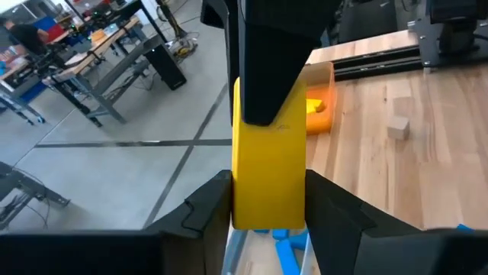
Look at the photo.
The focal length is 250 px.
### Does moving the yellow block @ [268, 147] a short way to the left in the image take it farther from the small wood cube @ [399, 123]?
Yes

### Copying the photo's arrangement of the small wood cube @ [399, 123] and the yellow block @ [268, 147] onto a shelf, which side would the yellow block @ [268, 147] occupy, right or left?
Left

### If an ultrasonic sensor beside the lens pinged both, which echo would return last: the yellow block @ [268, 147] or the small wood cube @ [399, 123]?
The small wood cube

